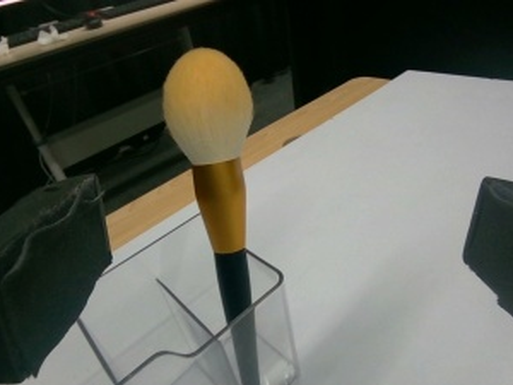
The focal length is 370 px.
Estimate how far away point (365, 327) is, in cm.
24.5
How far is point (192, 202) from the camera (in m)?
0.433
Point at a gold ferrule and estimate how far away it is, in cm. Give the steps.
Pixel: (218, 177)
Opposite edges: (215, 163), (230, 251)
Apparent size = sqrt((230 - 215)^2 + (251 - 163)^2) = 89 px
True size: about 4.4 cm
Depth = focal length * true size / apparent size = 370 * 4.4 / 89 = 18.3 cm
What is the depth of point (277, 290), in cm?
17.4
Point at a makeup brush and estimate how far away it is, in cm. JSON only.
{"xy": [207, 98], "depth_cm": 15.8}
